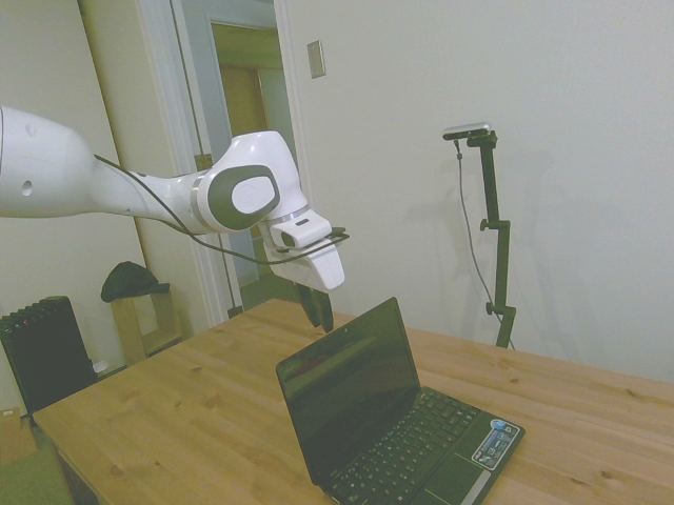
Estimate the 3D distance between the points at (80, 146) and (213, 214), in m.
0.165
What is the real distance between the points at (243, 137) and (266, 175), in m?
0.070
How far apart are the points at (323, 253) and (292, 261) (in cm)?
9.4
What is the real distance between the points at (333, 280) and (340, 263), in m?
0.028
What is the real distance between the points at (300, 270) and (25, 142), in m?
0.387
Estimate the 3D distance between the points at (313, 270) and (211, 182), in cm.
19.5
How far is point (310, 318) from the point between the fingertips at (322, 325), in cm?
2.7
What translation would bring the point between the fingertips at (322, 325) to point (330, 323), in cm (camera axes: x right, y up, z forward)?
1.4, 0.9, -2.8
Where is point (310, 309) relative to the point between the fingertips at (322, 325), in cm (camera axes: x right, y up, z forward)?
-2.3, 2.7, 0.5
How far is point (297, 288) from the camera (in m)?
0.730
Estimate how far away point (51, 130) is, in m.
0.406
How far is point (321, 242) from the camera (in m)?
0.618
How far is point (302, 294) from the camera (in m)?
0.728
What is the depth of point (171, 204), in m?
0.610
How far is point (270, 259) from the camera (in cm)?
75.8
